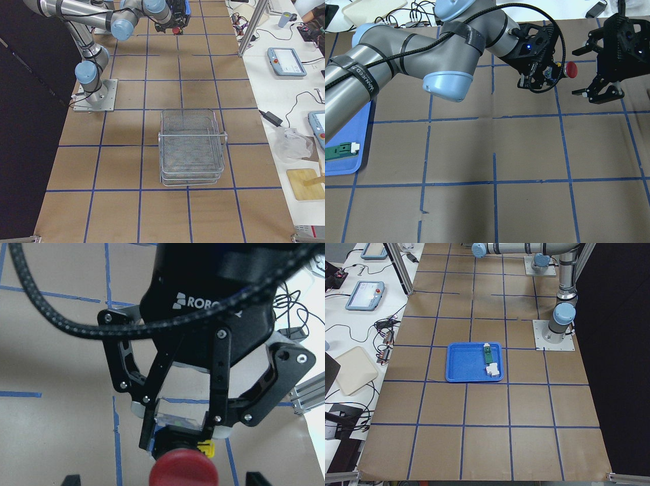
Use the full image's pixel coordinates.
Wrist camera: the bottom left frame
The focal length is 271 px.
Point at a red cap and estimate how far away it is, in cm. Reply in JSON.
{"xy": [183, 478], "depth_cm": 15.1}
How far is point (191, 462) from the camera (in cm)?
15.0
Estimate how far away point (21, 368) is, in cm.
50.5
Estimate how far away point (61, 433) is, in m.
0.478
